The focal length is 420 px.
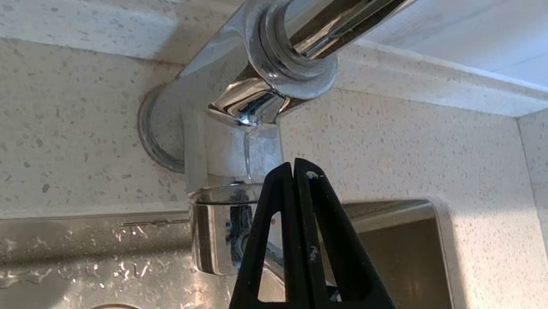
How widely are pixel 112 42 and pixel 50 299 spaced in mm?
262

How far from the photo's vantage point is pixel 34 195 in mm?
192

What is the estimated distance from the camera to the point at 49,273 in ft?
1.194

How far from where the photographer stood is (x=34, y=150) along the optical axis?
198 mm

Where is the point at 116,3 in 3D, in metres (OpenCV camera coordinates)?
(-0.077, -0.074, 0.209)

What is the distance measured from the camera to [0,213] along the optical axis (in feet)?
0.598

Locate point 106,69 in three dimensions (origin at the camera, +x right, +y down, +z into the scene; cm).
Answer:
(-9.2, -4.7, 23.0)

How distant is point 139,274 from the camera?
410 millimetres

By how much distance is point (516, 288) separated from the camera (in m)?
0.390

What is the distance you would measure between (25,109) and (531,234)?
438 mm

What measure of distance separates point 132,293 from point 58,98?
25.7 centimetres

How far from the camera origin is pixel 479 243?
0.387 meters

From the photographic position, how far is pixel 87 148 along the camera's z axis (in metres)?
0.213

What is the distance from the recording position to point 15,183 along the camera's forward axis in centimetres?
19.0

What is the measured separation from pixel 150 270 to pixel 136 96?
23.9cm

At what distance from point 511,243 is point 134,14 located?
385 mm

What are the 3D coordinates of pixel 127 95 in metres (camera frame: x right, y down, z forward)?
(-0.081, -0.033, 0.233)

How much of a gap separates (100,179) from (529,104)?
0.402 m
